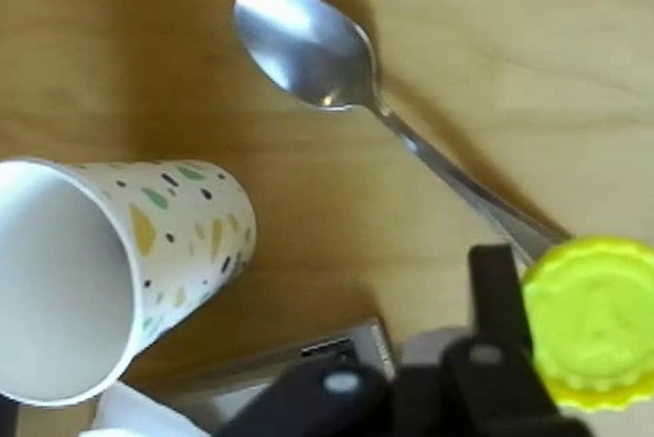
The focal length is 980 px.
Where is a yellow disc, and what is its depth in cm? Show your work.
Pixel: (602, 290)
Opposite edges: (596, 239), (624, 405)
Size in the image = √((624 − 596)² + (405 − 239)²) = 168 px
True size ≈ 2.8 cm
Depth = focal length × true size / size in the image = 980 × 2.8 / 168 = 16.3 cm
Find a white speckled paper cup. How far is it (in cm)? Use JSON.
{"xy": [80, 250], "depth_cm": 41.6}
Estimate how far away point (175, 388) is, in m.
0.41
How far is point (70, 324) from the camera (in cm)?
38.7
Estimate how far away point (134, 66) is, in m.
0.44
